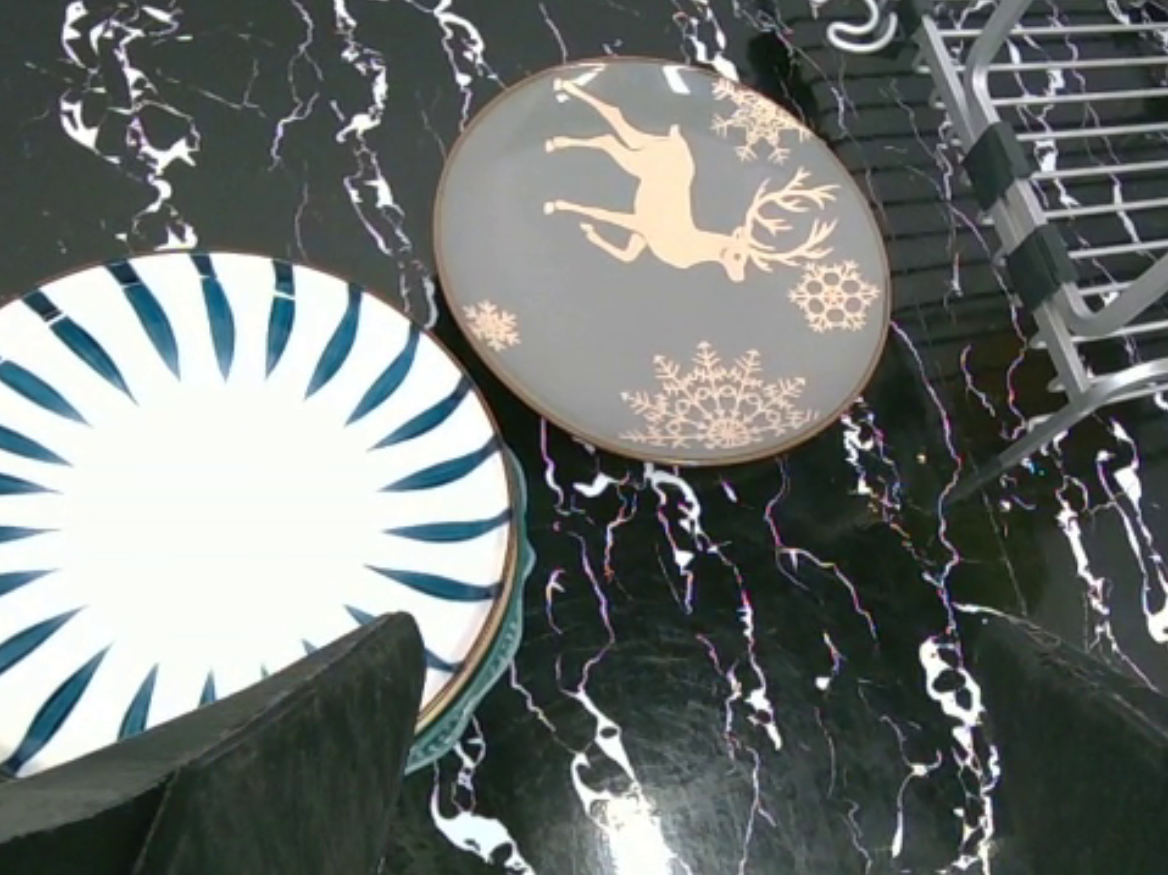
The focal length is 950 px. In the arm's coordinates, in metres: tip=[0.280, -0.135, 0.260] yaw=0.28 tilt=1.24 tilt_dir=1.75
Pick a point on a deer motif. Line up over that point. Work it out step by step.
Deer motif: pixel (659, 220)
Going straight down, the gripper lands at: (540, 776)
Offset right in the image ≈ 0.035 m
Offset up in the image ≈ 0.256 m
Image right, in the arm's axes = (cos(yaw), sin(yaw)) = (cos(0.28), sin(0.28)) = (0.961, 0.276)
Image up, in the arm's axes = (-sin(yaw), cos(yaw)) = (-0.276, 0.961)
Move = offset right * image right + offset up * image up = 0.035 * (0.961, 0.276) + 0.256 * (-0.276, 0.961) = (-0.037, 0.256) m
New position = tip + move = (0.280, -0.135) + (-0.037, 0.256) = (0.243, 0.121) m
Distance to move = sqrt((-0.037)^2 + 0.256^2) = 0.259 m
Lined up before the move (within 0.02 m)? 0.259 >= 0.02, so no
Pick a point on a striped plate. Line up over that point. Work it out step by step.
Striped plate: pixel (215, 459)
Going straight down, the gripper lands at: (540, 776)
Offset right in the image ≈ -0.129 m
Offset up in the image ≈ 0.103 m
Image right, in the arm's axes = (cos(yaw), sin(yaw)) = (cos(0.28), sin(0.28)) = (0.961, 0.276)
Image up, in the arm's axes = (-sin(yaw), cos(yaw)) = (-0.276, 0.961)
Move = offset right * image right + offset up * image up = -0.129 * (0.961, 0.276) + 0.103 * (-0.276, 0.961) = (-0.152, 0.063) m
New position = tip + move = (0.280, -0.135) + (-0.152, 0.063) = (0.128, -0.072) m
Distance to move = sqrt((-0.152)^2 + 0.063^2) = 0.165 m
Lined up before the move (within 0.02 m)? 0.165 >= 0.02, so no
